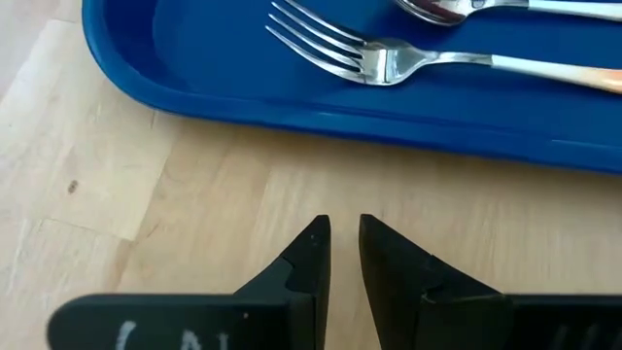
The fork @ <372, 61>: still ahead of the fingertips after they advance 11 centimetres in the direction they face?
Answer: No.
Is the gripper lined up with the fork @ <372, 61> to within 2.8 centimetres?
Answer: No.
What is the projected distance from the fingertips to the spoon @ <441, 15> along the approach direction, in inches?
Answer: 2.4 inches.
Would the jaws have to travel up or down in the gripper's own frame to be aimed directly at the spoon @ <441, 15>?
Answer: Up.
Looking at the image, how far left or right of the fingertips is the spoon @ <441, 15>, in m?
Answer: 0.048 metres right.
